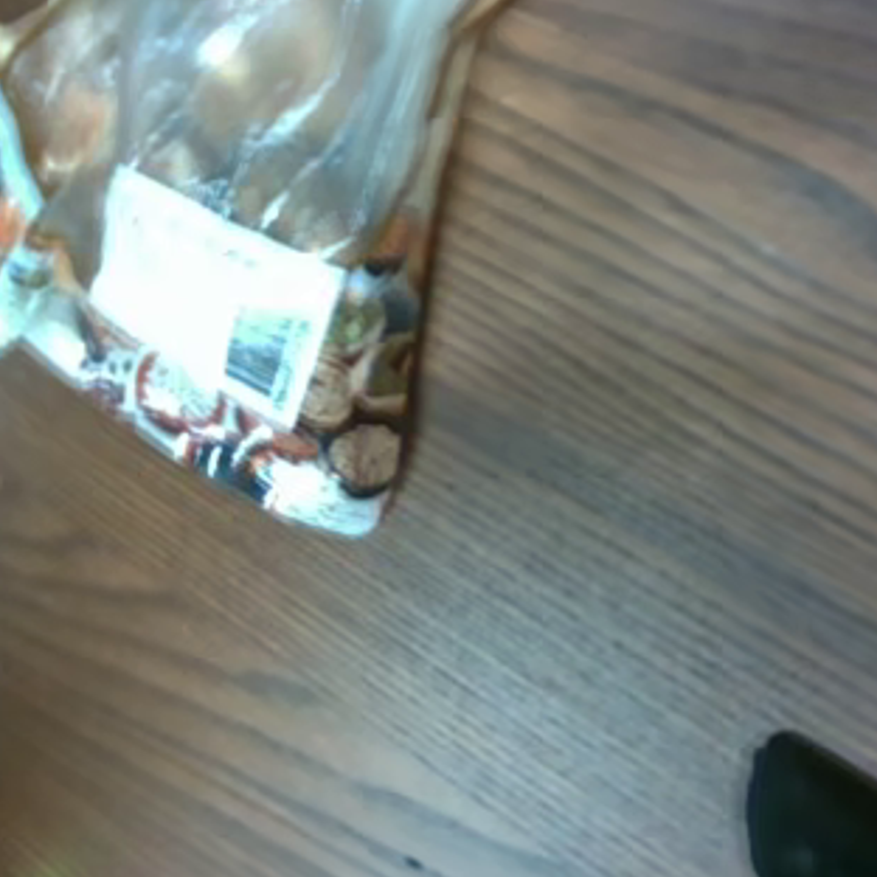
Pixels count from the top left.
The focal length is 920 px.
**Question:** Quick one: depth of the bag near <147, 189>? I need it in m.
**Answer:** About 0.17 m from the camera.

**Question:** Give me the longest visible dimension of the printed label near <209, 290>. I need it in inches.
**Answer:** Estimated 2 in.

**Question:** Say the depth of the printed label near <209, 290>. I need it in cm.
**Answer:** About 17 cm from the camera.

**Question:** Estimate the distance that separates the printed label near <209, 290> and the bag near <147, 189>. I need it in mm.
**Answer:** Around 22 mm.

